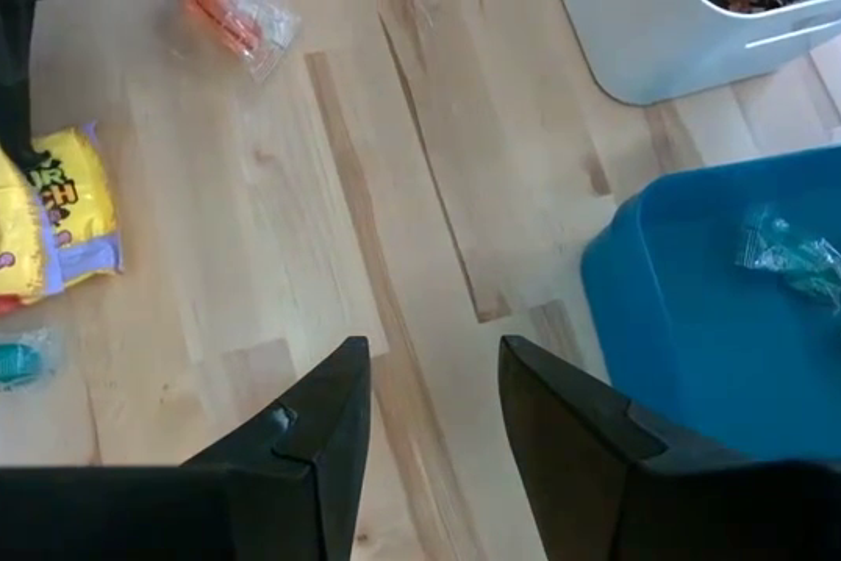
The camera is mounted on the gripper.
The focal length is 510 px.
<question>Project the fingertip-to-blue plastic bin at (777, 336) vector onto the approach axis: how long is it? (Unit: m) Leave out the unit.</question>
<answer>0.128</answer>
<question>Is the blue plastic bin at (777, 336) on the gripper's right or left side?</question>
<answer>right</answer>
